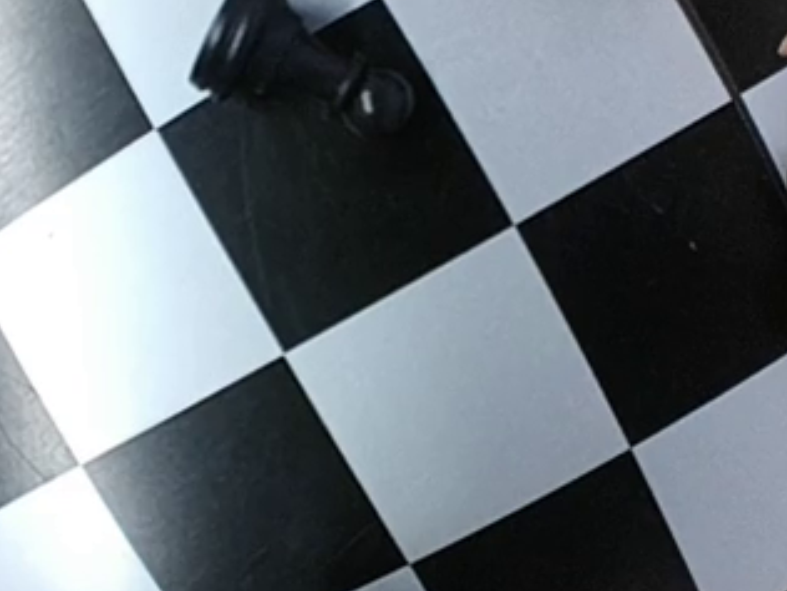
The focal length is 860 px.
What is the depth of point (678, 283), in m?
0.098
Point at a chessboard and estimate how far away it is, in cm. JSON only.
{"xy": [178, 380], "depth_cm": 10.5}
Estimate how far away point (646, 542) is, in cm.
10.1
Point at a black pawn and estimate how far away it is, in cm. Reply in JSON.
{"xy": [260, 51], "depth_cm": 8.7}
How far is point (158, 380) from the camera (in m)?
0.105
